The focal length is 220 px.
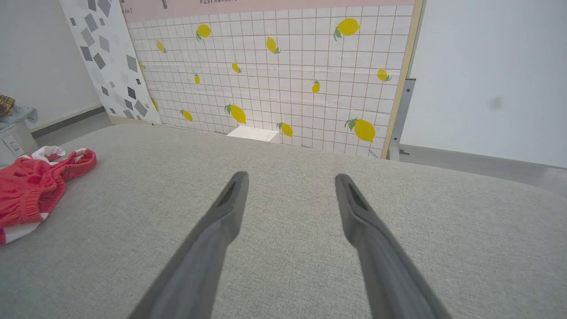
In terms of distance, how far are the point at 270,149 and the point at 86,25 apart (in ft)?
4.361

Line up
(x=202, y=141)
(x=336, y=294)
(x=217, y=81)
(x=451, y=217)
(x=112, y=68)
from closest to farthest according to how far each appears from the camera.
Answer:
(x=336, y=294) < (x=451, y=217) < (x=202, y=141) < (x=217, y=81) < (x=112, y=68)

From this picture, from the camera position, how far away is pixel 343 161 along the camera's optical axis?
37.3 centimetres

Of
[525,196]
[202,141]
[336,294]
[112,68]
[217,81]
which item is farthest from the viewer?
[112,68]

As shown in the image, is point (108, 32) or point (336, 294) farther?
point (108, 32)

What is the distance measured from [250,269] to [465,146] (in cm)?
98.5

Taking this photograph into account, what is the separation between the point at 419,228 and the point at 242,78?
81.3 centimetres

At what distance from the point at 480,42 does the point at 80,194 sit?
109.0cm

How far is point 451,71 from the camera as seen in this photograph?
73.8 centimetres

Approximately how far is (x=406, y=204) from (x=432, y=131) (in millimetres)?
738

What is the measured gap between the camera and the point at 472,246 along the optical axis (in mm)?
230

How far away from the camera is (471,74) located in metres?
0.720

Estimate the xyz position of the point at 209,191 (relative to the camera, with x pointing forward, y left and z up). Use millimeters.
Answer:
(312, 105, -47)

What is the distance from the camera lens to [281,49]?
2.494 feet

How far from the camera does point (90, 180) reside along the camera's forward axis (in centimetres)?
35.9

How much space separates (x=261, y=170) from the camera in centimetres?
35.3

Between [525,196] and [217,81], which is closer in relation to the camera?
[525,196]

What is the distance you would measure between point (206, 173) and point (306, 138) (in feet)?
1.980

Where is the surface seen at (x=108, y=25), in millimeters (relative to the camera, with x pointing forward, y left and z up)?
(992, 825, 634)

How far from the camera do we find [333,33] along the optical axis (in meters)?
0.673

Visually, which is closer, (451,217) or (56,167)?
(451,217)

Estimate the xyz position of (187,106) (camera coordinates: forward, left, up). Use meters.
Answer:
(1.080, 0.475, 0.259)

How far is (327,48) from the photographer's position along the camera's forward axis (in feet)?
2.302
